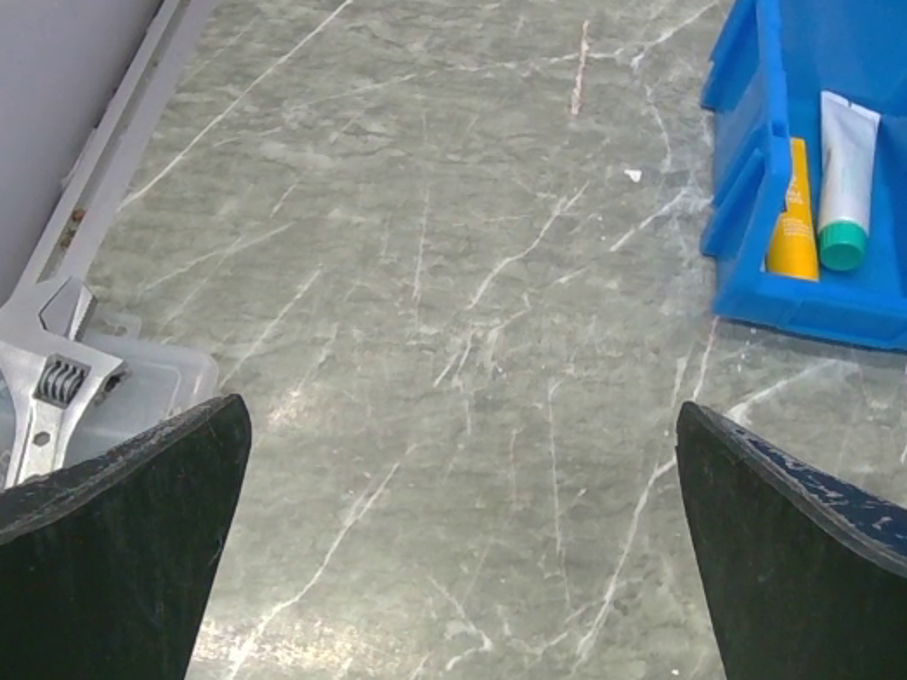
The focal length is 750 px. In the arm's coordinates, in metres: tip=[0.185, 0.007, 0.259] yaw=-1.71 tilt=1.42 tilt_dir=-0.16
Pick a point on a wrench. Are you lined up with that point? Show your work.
Wrench: at (44, 418)
Going straight down, the gripper lands at: (409, 625)
Offset right in the image: about -0.172 m
Offset up in the image: about 0.075 m
Image right, in the arm's axes = (cos(yaw), sin(yaw)) = (cos(-1.71), sin(-1.71)) = (-0.139, -0.990)
Image up, in the arm's axes = (-sin(yaw), cos(yaw)) = (0.990, -0.139)
Move = offset right * image right + offset up * image up = -0.172 * (-0.139, -0.990) + 0.075 * (0.990, -0.139) = (0.098, 0.160) m
New position = tip + move = (0.185, 0.007) + (0.098, 0.160) = (0.283, 0.167) m
Length of the move = sqrt(0.098^2 + 0.160^2) = 0.188 m
Lined up (within 0.02 m)? 0.188 >= 0.02, so no
